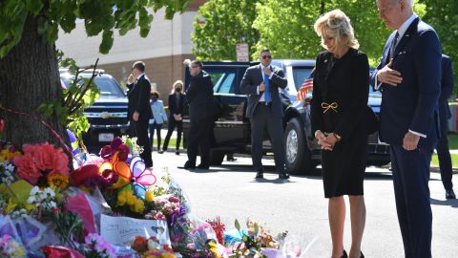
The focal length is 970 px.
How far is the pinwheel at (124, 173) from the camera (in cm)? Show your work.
Opposite edges: (100, 162), (154, 183)
Physical size ≈ 33.3 cm
Size in pixels = √((154 - 100)² + (183 - 162)²) = 58 px
Depth = focal length · physical size / size in pixels = 970 · 33.3 / 58 = 556.9 cm
